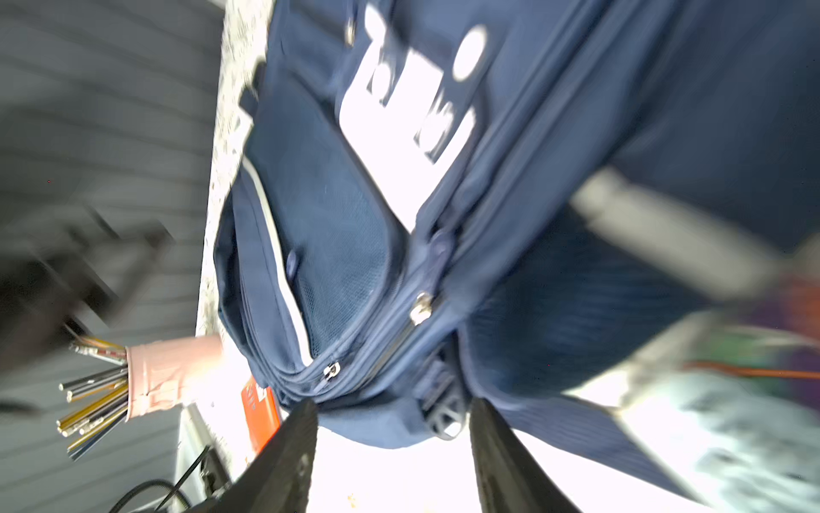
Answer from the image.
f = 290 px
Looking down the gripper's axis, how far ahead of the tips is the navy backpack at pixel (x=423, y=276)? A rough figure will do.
Approx. 0.06 m.
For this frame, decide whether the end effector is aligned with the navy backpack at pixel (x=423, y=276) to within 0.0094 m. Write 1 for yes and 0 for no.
0
